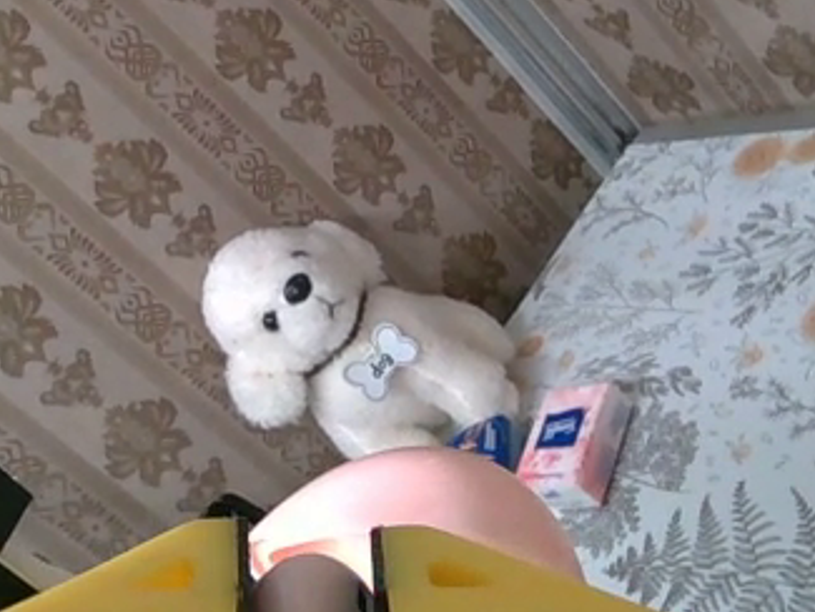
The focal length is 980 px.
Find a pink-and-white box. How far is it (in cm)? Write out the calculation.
Location: (580, 425)
Edge pixels: (531, 430), (618, 456)
Size in pixels = sqrt((618 - 531)**2 + (456 - 430)**2) = 91 px
Actual size ~ 5.4 cm
Distance = focal length * actual size / size in pixels = 980 * 5.4 / 91 = 58.2 cm
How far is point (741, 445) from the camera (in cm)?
53.0
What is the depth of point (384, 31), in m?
0.820
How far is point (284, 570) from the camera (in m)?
0.091
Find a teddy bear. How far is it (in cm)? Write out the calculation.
Location: (397, 369)
Edge pixels: (227, 353), (494, 320)
Size in pixels = sqrt((494 - 227)**2 + (353 - 320)**2) = 269 px
Actual size ~ 20.1 cm
Distance = focal length * actual size / size in pixels = 980 * 20.1 / 269 = 73.2 cm
